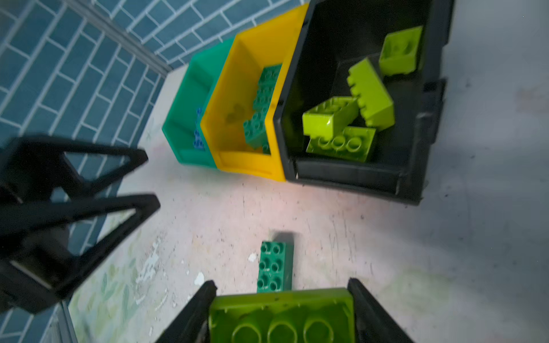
From pixel column 197, row 84 to the black bin at column 356, row 175 it is 333 millimeters.
The distance between the camera and the lime brick at column 282, row 317 comes out to 70 millimeters.
Of the black bin at column 356, row 175 and pixel column 256, row 327, the one in front from the camera's view is pixel column 256, row 327.
The distance between the lens and pixel column 282, row 159 is 199 millimeters.
